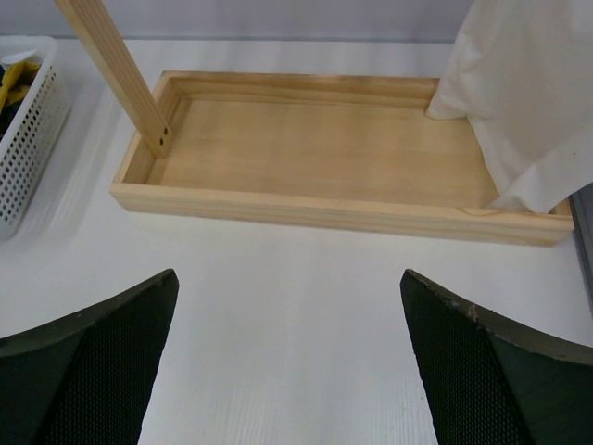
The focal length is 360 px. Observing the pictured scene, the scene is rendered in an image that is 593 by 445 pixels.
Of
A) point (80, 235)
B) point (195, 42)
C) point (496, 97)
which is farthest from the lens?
point (195, 42)

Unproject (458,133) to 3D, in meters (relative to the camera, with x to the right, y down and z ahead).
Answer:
(0.238, -0.135, 0.531)

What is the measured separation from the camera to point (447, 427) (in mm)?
105

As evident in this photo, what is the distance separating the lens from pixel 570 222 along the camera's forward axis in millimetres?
399

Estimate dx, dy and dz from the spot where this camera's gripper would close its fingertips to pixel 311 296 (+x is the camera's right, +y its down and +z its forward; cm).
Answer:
(2.2, 6.5, 28.8)

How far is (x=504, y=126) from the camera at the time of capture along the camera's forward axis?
1.548ft

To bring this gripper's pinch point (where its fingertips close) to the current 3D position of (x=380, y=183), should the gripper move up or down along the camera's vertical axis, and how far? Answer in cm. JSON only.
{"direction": "up", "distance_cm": 7.9}

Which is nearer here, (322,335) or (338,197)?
(322,335)

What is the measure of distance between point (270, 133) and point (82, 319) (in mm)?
498

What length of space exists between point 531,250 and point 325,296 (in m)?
0.259

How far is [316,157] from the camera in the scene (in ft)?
1.747

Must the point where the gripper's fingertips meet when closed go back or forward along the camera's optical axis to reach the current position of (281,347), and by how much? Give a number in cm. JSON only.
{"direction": "forward", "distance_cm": 26.3}

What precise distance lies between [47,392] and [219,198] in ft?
1.289

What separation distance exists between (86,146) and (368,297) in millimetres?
505

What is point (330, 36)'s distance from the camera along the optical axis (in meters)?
0.679

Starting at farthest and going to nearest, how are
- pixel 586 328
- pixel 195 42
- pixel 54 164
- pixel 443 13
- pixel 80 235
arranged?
pixel 195 42 > pixel 443 13 > pixel 54 164 > pixel 80 235 > pixel 586 328

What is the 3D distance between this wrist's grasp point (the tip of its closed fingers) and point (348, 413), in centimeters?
29.0

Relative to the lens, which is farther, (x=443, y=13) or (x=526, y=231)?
(x=443, y=13)

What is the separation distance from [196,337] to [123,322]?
0.345m

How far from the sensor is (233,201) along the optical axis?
1.490ft

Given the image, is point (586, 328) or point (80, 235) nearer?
point (586, 328)

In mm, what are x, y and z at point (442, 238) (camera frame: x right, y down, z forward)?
(185, 17, 458)

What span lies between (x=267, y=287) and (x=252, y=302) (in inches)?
0.99

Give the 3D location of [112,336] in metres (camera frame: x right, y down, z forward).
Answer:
(-0.049, 0.030, 0.097)

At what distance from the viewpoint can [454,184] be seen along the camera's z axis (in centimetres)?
49.0

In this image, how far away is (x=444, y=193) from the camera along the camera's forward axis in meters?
0.485

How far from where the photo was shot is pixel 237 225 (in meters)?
0.492
